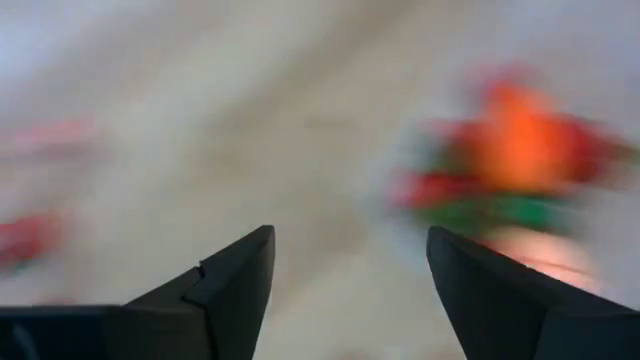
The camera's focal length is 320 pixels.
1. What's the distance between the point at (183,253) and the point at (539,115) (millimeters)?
262mm.
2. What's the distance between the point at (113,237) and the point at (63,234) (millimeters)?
34mm.
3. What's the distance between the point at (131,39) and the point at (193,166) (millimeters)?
100mm.
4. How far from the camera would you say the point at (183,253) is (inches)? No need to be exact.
9in.
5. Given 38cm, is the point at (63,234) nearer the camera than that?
Yes.
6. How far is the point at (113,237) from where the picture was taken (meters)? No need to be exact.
0.22m.
